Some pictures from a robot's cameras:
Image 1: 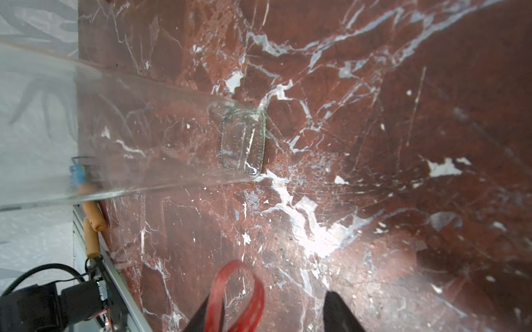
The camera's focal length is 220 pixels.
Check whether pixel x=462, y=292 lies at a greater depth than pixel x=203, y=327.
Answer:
yes
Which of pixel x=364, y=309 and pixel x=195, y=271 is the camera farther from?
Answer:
pixel x=195, y=271
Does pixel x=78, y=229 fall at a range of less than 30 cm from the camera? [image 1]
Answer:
no
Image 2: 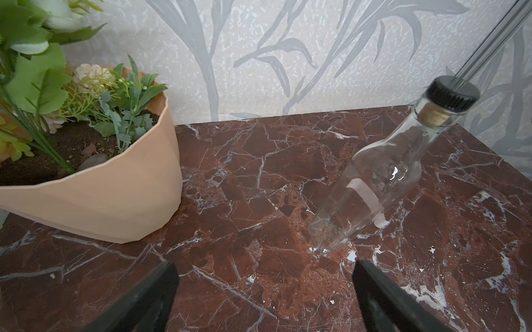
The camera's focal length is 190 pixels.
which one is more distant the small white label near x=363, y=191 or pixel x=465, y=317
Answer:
pixel x=465, y=317
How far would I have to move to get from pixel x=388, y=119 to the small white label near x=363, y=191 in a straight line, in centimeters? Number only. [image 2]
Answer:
50.0
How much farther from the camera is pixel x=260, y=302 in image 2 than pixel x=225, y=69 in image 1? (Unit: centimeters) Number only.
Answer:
6.8
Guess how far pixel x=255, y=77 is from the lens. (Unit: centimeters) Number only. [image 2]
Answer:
46.3
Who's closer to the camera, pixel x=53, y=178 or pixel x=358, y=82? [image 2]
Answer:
pixel x=53, y=178
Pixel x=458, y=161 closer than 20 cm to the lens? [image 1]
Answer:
yes
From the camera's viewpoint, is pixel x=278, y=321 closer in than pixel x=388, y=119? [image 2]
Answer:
yes
